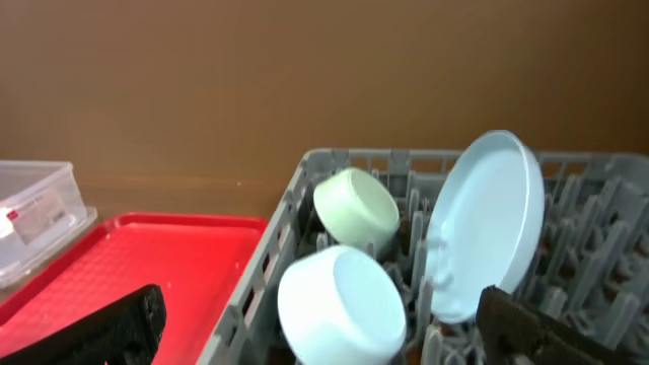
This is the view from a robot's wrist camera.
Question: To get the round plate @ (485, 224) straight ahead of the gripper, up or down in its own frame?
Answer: Down.

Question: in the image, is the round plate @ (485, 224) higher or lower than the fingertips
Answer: Higher.

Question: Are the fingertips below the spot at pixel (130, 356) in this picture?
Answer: No.

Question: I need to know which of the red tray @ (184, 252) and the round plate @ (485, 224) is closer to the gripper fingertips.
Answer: The round plate.

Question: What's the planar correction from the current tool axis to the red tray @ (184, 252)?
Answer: 8.0 inches left, 8.8 inches down.

